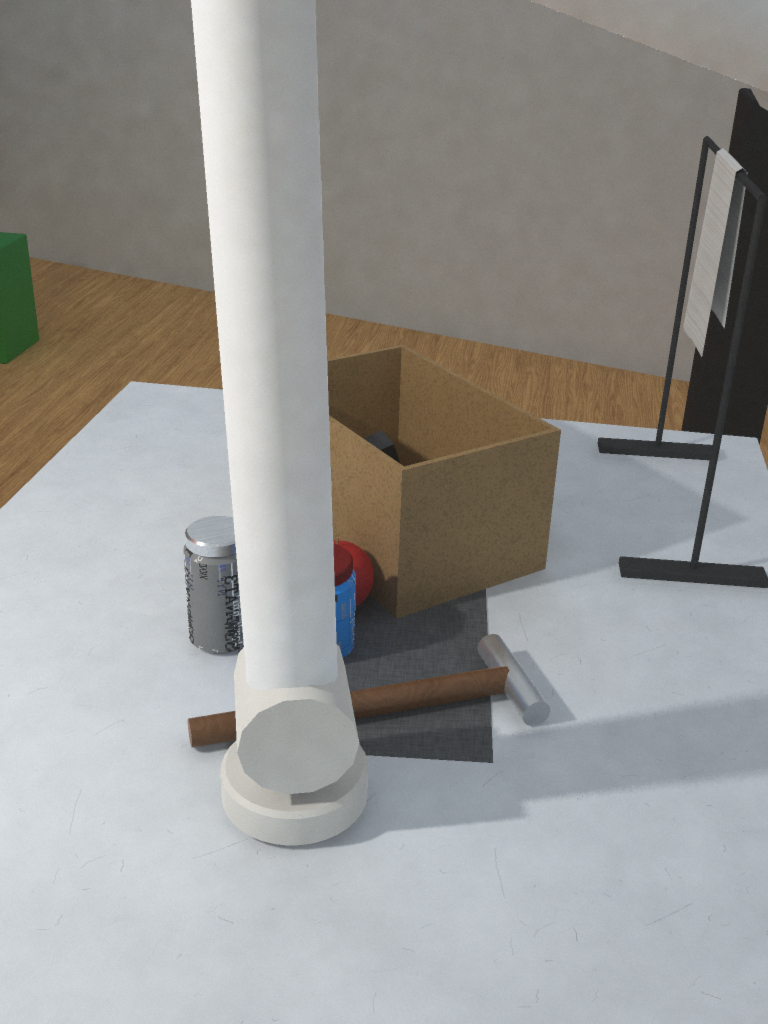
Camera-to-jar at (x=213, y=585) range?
103 cm

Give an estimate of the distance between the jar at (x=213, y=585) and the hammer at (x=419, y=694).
22 cm

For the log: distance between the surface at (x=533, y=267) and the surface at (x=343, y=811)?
310 cm

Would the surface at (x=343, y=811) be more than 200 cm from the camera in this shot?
no

